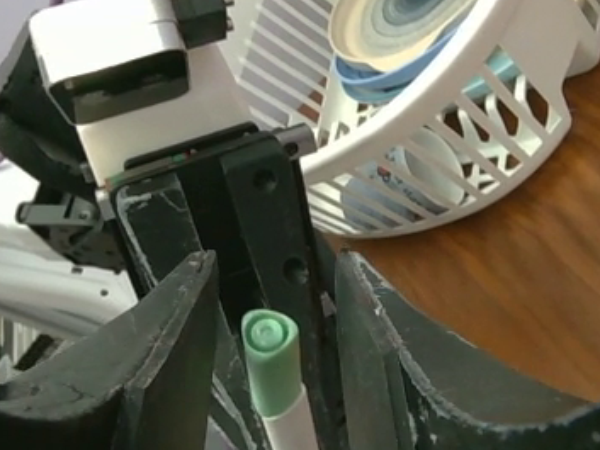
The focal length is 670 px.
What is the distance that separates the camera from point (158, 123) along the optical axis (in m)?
0.226

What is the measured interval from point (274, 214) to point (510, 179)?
30.5 centimetres

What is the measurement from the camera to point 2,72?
0.272m

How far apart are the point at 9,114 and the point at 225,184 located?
11.2cm

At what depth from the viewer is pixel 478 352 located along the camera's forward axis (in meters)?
0.092

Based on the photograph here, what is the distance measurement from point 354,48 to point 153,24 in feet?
1.448

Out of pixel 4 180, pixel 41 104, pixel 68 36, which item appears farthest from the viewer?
pixel 4 180

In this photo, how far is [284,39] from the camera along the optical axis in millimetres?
671

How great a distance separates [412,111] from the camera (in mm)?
391

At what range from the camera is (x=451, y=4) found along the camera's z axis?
1.766 ft

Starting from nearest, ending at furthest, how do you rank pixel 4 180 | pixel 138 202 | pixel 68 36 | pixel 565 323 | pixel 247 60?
pixel 68 36 < pixel 138 202 < pixel 4 180 < pixel 565 323 < pixel 247 60

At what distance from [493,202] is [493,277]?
6.2 centimetres

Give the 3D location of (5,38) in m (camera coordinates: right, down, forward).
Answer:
(-0.306, -0.194, 0.673)

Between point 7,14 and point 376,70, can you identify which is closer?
point 376,70

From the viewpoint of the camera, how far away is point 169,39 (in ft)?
0.610

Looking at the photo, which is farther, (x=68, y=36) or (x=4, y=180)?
(x=4, y=180)

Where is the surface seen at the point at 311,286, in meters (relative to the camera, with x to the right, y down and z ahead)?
(0.004, 0.021, 0.231)

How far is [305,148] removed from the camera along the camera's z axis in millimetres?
236

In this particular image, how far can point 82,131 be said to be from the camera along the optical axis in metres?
0.220

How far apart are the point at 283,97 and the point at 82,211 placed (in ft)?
1.153

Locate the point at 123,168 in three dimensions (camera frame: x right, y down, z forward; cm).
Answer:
(-6.1, -2.0, 23.0)

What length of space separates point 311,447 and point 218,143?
0.346ft

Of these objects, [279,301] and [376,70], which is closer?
[279,301]
